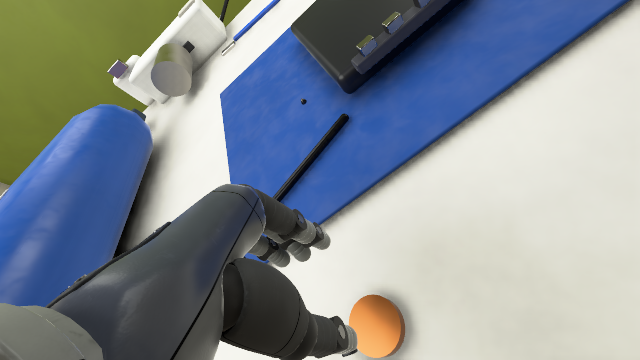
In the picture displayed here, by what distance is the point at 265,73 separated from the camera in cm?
62.2

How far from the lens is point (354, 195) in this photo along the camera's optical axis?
30.9 cm

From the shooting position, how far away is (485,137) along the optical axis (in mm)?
265

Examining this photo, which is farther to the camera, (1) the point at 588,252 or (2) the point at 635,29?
(2) the point at 635,29

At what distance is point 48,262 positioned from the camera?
0.43 meters

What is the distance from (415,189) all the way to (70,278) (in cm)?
55.9

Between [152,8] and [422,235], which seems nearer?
[422,235]

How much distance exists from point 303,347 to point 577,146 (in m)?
0.26

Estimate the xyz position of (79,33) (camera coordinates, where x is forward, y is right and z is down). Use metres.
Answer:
(1.484, -1.329, -0.810)

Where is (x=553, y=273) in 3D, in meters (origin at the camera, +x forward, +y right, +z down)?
(0.190, 0.165, 0.066)

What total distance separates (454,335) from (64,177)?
703 millimetres

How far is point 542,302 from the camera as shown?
18.6cm

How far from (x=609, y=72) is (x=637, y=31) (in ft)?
0.15

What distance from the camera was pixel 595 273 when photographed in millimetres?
179

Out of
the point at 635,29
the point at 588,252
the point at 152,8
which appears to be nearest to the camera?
the point at 588,252

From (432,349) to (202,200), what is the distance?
20.6 cm

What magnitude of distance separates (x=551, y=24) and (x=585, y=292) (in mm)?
257

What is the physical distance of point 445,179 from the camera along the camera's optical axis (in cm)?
26.8

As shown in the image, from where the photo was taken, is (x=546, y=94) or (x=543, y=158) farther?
(x=546, y=94)

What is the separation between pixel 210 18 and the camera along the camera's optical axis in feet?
3.09

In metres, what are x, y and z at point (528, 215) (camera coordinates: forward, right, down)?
(0.215, 0.167, 0.028)

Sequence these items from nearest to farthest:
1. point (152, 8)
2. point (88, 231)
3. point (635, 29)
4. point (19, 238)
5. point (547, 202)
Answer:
point (547, 202), point (635, 29), point (19, 238), point (88, 231), point (152, 8)

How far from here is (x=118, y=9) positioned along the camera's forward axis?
1.47m
